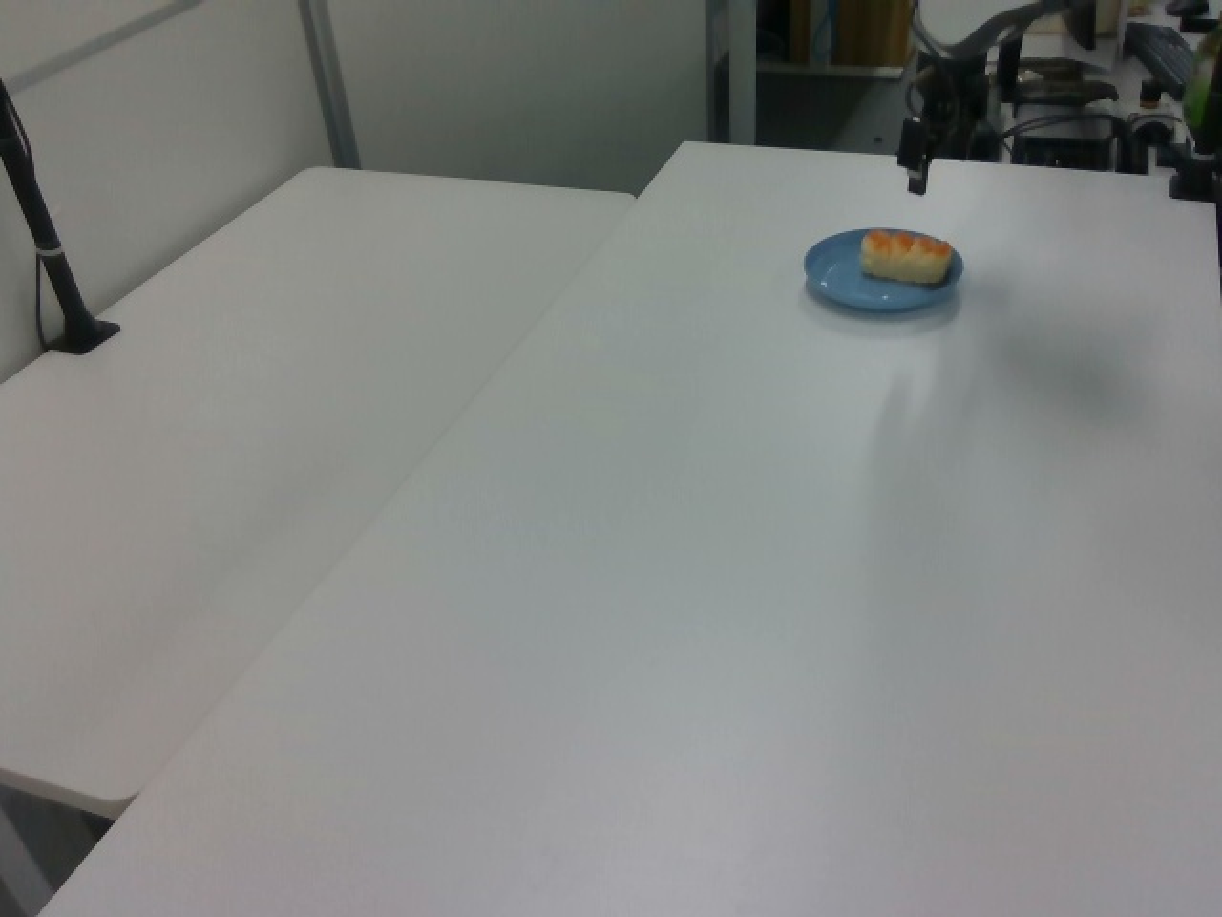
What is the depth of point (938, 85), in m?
1.30
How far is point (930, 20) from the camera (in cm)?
113.3
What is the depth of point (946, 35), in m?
1.13
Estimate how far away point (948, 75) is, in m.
1.29
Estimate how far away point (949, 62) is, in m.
1.30
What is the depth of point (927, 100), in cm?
132.2
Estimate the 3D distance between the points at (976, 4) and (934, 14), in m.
0.04
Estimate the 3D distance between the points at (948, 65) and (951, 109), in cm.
6.9
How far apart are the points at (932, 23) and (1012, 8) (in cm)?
8.5
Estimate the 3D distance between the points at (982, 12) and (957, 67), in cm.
19.0
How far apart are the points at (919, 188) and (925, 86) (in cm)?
11.9
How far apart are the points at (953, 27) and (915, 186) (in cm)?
28.2
